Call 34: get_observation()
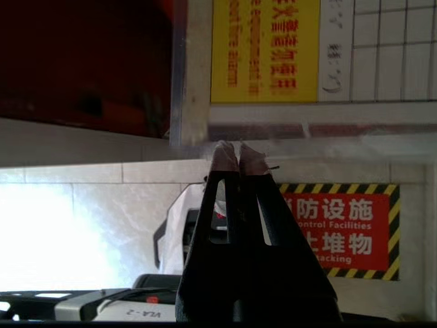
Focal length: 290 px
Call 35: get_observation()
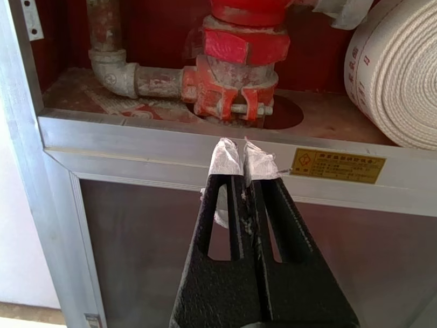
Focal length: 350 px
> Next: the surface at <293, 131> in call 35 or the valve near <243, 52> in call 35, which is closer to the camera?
the valve near <243, 52> in call 35
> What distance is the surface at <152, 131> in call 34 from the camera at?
272 mm
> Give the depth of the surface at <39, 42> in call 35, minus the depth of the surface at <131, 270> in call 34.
-1192 mm
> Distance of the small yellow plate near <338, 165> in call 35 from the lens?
350 mm
